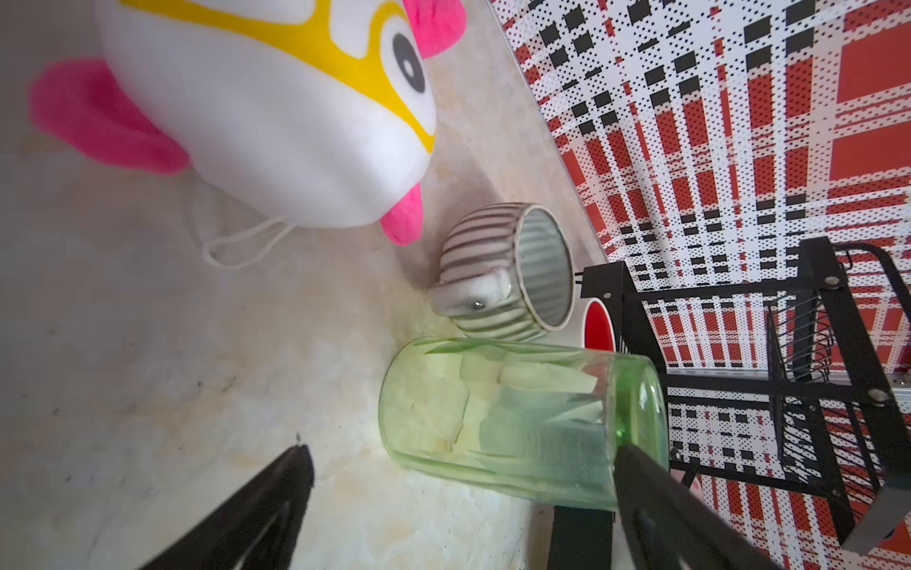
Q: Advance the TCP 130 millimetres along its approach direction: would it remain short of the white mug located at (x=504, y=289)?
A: no
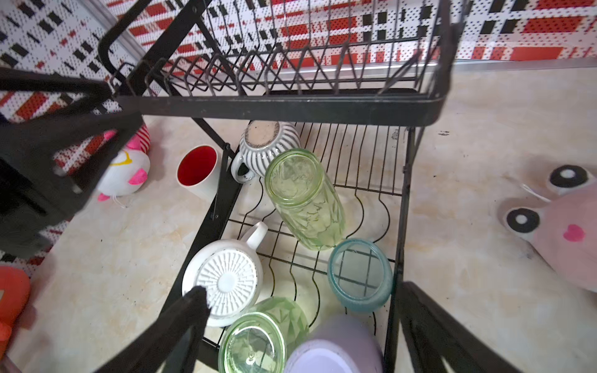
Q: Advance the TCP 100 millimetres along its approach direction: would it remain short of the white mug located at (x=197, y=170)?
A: yes
